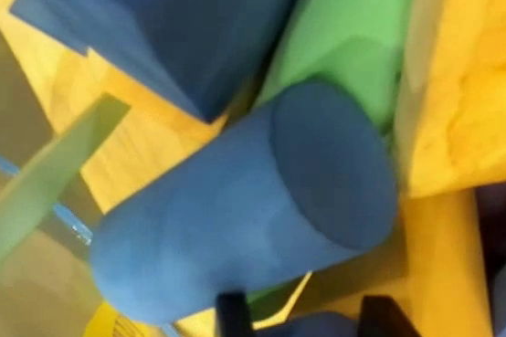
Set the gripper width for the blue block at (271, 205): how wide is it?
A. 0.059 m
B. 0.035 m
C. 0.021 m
B. 0.035 m
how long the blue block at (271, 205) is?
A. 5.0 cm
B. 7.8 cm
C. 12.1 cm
B. 7.8 cm
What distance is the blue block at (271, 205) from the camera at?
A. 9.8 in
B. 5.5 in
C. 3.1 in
B. 5.5 in
